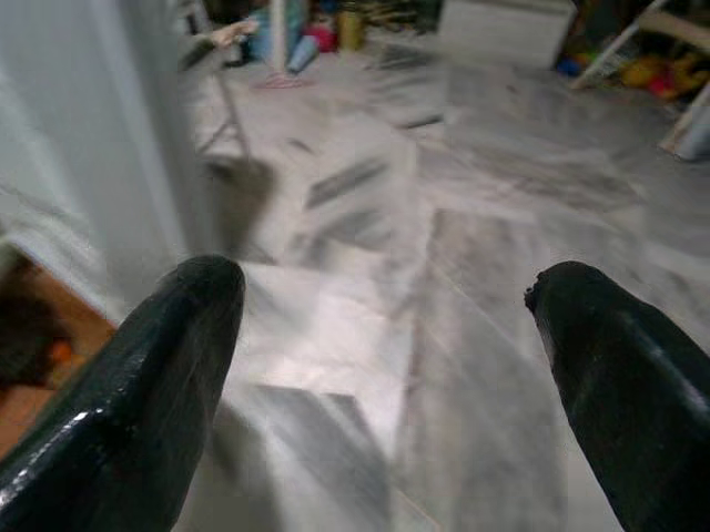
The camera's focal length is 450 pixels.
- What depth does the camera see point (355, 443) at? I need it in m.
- Point (355, 443) has a depth from the camera of 0.819 m.
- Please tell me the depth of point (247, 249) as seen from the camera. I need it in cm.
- Measured from the camera, point (247, 249) is 111.8 cm away.
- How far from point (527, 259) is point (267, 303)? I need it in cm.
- Point (267, 303) and point (527, 259) are 67.7 cm apart.
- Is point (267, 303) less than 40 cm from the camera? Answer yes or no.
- no
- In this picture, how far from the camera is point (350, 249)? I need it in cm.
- The camera is separated from point (350, 249) by 115.1 cm.
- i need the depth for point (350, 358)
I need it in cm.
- From where the picture was taken, point (350, 358) is about 93.0 cm away.
